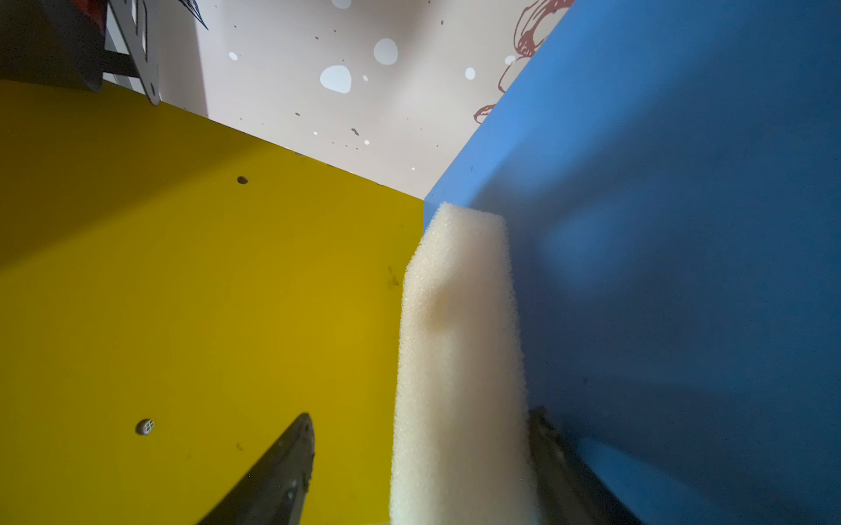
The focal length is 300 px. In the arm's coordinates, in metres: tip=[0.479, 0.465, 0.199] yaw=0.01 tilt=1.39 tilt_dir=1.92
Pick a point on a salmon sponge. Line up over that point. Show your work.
Salmon sponge: at (462, 474)
Spot straight below the gripper: (446, 430)
Gap right in the image ≈ 0.006 m
Gap up in the image ≈ -0.012 m
Image right, in the arm's axes = (cos(yaw), sin(yaw)) = (cos(0.01), sin(0.01)) = (1.000, 0.010)
Image up, in the arm's axes = (-sin(yaw), cos(yaw)) = (-0.010, 1.000)
Move = gap right · image right + gap up · image up = 0.006 · (1.000, 0.010) + (-0.012) · (-0.010, 1.000) = (0.006, -0.012) m
Target = tip + move = (0.479, 0.465) + (0.006, -0.012) = (0.485, 0.453) m
Distance to move = √(0.006² + (-0.012)²) = 0.013 m
Lined up before the move (within 0.02 m)? 0.013 < 0.02, so yes
